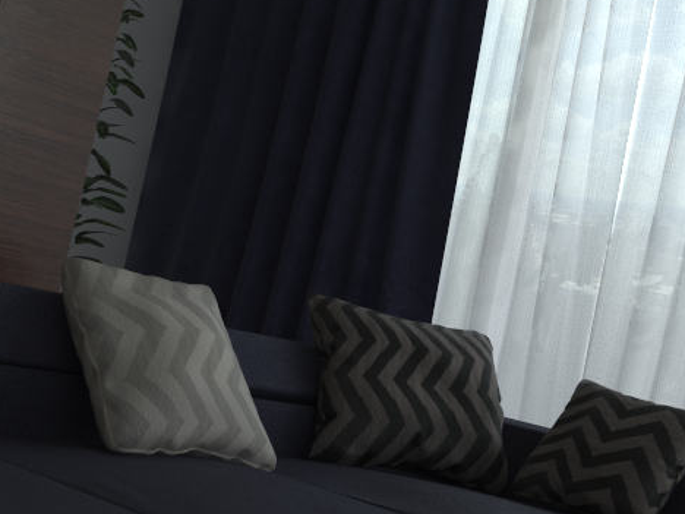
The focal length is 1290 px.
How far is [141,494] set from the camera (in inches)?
89.3

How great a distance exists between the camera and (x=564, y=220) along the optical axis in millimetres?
4388

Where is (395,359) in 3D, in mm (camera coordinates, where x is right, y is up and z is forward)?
(143, -275, 3507)

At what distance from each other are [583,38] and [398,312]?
3.79ft

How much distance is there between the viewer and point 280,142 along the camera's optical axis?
16.7ft

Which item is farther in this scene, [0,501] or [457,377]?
[457,377]

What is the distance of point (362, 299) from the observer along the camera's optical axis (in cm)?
481

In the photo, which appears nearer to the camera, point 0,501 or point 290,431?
point 0,501

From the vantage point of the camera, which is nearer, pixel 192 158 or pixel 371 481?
pixel 371 481

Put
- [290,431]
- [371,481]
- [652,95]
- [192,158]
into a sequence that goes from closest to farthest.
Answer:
[371,481] < [290,431] < [652,95] < [192,158]

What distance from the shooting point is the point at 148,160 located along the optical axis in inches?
221

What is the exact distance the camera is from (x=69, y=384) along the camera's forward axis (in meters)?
2.81

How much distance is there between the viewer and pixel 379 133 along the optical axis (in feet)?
15.9

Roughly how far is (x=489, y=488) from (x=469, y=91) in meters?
1.66

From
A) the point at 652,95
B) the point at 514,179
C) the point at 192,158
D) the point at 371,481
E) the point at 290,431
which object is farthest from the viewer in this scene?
the point at 192,158

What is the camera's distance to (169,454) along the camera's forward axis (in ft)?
8.92

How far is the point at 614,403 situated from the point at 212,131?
8.11 feet

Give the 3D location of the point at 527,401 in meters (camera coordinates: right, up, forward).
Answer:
(0.61, -0.48, 4.33)

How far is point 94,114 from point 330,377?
1.21 metres

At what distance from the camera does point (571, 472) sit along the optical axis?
10.8 feet

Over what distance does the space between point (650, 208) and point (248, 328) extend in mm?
1674

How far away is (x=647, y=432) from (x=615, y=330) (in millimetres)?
976

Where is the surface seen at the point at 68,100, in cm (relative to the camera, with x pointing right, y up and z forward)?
(-85, 48, 394)
